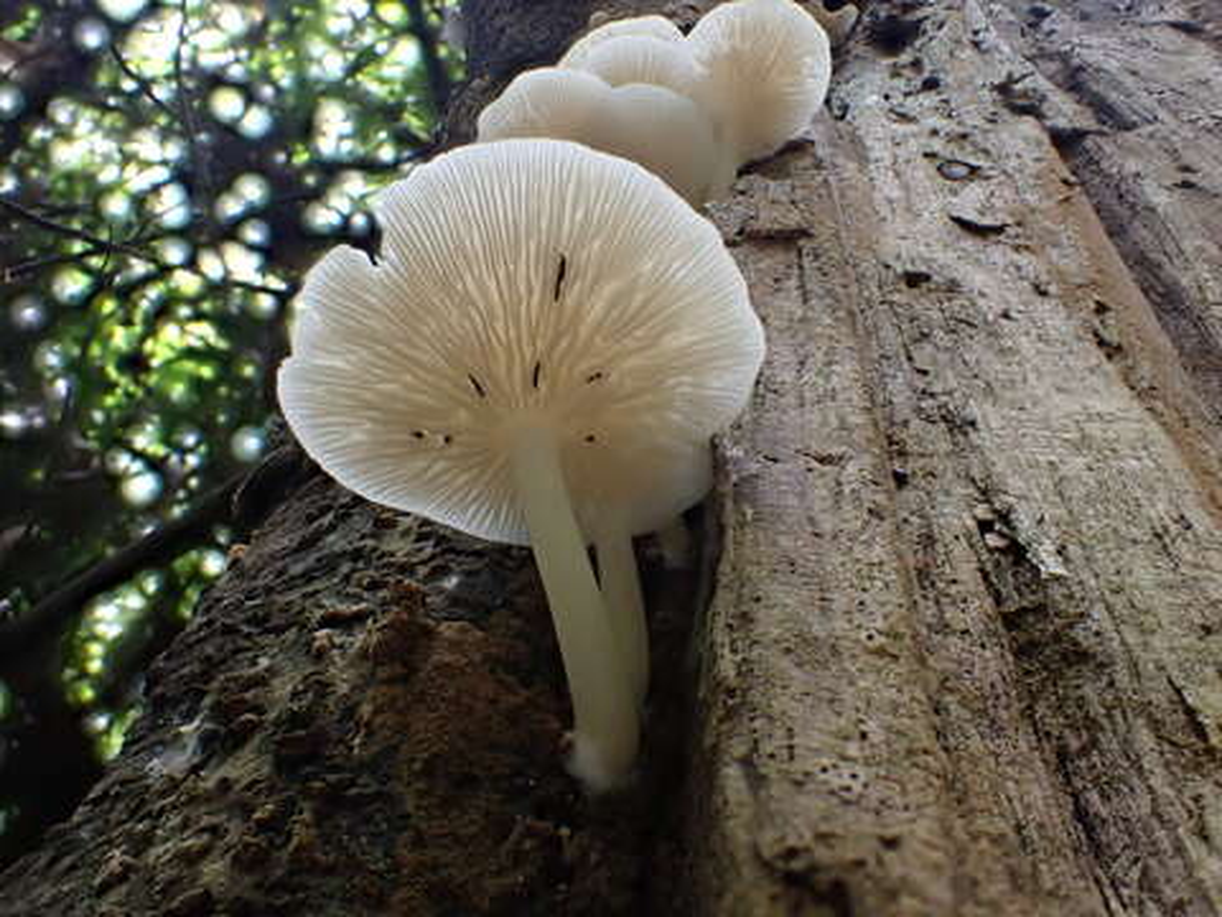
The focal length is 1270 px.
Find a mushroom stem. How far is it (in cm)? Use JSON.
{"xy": [576, 615], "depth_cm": 13.5}
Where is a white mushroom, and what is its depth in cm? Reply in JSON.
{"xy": [530, 380], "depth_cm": 14.4}
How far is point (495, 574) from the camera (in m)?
0.158
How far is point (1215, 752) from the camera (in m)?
0.116
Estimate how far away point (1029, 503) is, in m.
0.142
